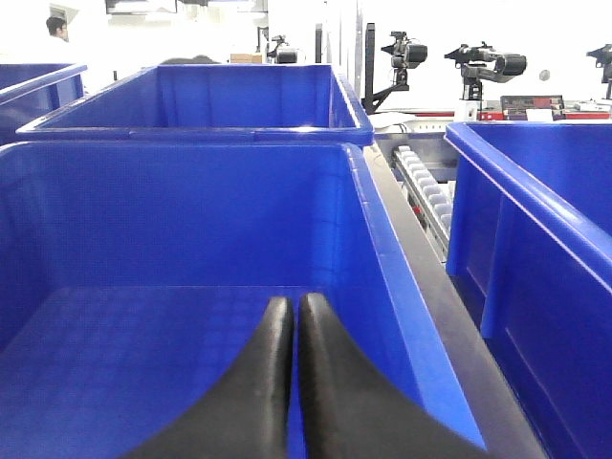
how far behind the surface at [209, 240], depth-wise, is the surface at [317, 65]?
406 mm
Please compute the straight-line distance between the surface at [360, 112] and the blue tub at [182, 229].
237 mm
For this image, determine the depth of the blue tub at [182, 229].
480 mm
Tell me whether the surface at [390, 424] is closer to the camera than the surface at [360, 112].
yes
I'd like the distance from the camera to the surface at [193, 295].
493 mm
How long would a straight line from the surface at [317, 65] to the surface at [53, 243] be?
587 mm
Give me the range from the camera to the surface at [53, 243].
482 mm
